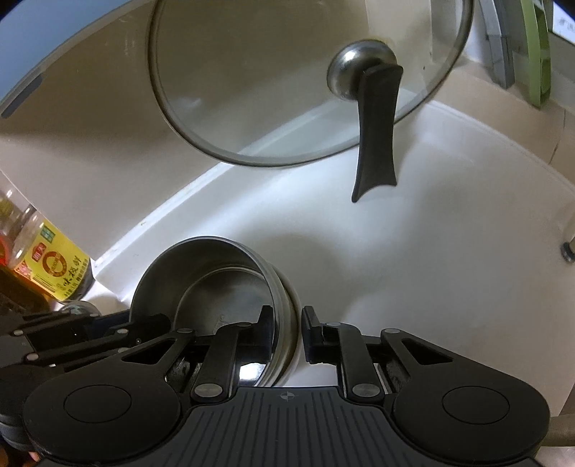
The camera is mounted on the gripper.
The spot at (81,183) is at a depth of 20.3 cm.
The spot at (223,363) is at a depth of 7.0 cm.
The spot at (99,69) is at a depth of 14.8 cm.
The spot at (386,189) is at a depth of 29.8 cm.
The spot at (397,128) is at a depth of 34.2 cm.
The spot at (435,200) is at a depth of 27.4 cm.
